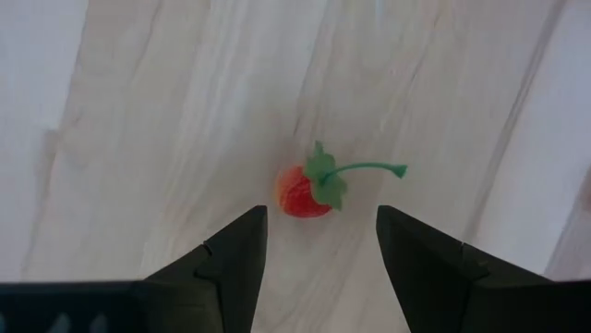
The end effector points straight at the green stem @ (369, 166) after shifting twenty-two millimetres to the right and eleven millimetres up.
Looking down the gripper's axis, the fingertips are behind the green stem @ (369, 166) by thirty-one millimetres.
